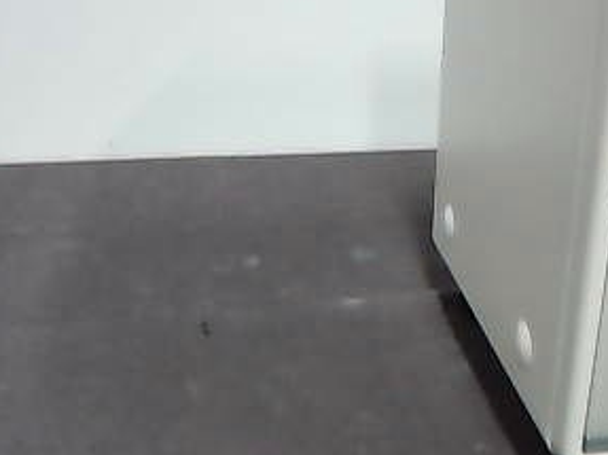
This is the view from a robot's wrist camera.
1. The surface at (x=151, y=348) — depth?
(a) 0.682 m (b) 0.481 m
b
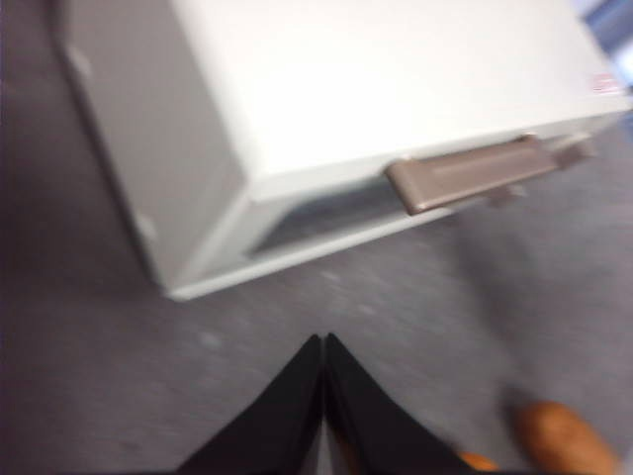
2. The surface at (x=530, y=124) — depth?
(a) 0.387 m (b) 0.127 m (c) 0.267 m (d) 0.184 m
c
